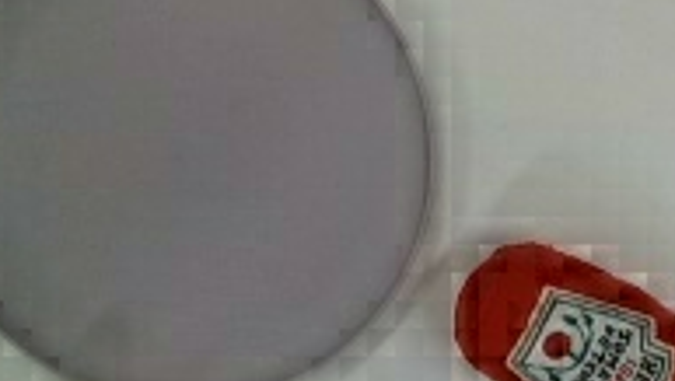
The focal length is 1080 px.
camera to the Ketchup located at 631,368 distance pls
46.7 cm
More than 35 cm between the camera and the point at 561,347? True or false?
True
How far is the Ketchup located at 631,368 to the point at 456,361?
9.7 cm
